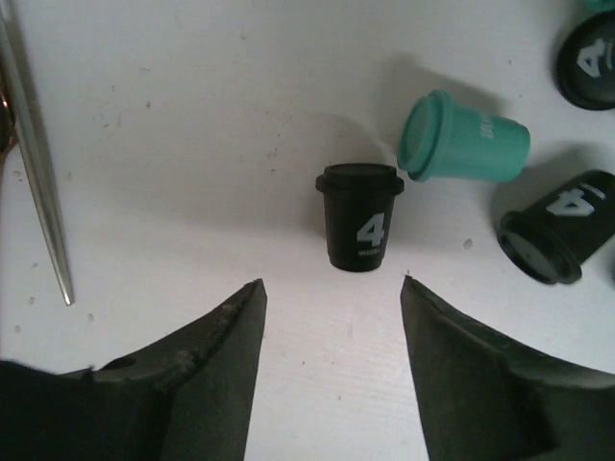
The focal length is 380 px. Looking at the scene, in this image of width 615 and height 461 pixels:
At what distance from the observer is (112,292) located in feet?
0.680

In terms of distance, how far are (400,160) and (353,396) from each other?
0.125m

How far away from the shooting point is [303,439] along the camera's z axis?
0.209 m

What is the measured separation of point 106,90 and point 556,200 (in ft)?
0.688

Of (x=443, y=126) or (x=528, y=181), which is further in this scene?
(x=528, y=181)

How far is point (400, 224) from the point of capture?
0.177 metres

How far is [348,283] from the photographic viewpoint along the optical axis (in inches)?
7.36

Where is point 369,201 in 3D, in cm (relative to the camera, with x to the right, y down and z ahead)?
(2.4, -1.2, 14.7)

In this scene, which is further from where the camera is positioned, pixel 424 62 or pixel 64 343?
pixel 64 343

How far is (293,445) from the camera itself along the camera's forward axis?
211 mm

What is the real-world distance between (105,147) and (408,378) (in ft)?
0.643

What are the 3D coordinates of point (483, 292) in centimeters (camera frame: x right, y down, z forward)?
(8.4, 2.9, 17.8)

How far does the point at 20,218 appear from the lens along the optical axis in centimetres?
20.6

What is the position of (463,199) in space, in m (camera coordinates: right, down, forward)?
(0.071, -0.015, 0.171)

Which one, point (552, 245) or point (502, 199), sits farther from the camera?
point (502, 199)

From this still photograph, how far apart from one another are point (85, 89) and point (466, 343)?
0.204 meters

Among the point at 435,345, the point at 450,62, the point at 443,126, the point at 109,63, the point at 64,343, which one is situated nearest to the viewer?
the point at 435,345

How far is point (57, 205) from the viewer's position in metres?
0.201

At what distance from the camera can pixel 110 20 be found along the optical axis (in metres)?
0.177

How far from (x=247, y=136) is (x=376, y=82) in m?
0.064

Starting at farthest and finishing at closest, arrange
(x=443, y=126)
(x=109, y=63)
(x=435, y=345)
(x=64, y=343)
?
(x=64, y=343) → (x=109, y=63) → (x=443, y=126) → (x=435, y=345)

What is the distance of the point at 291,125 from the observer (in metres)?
0.175

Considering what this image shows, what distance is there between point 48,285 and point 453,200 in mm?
223
